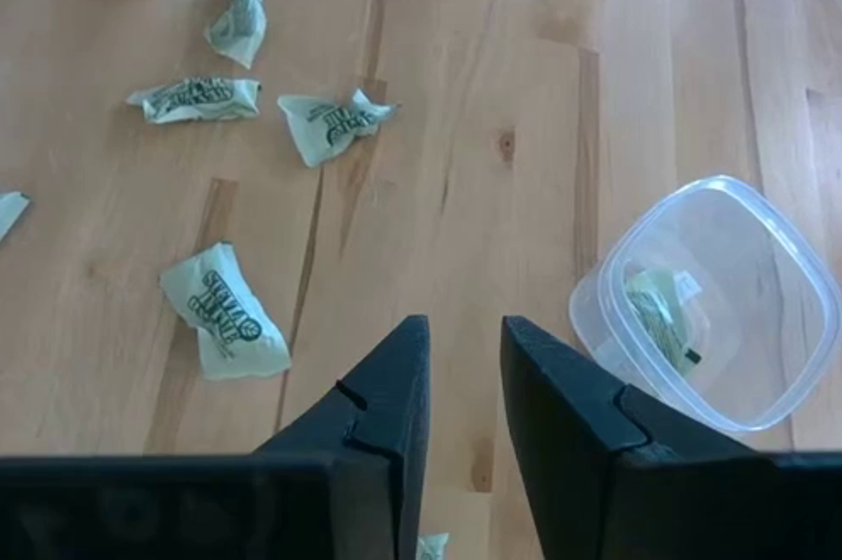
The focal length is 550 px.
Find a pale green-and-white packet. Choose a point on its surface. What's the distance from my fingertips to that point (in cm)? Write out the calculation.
Where the fingertips would meet: at (477, 347), depth ≈ 10.9 cm
Pale green-and-white packet: at (214, 302), depth ≈ 20.2 cm
Forward = object depth − fingertip depth = 20.2 − 10.9 = 9.3 cm
Right of the fingertips ≈ -8.7 cm
Down from the fingertips ≈ 0.0 cm
Distance = √(forward² + right² + down²) = √(9.3² + (-8.7)² + 0.0²) = 12.7 cm
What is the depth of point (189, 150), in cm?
22.8
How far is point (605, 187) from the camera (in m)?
0.267
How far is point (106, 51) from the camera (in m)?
0.233
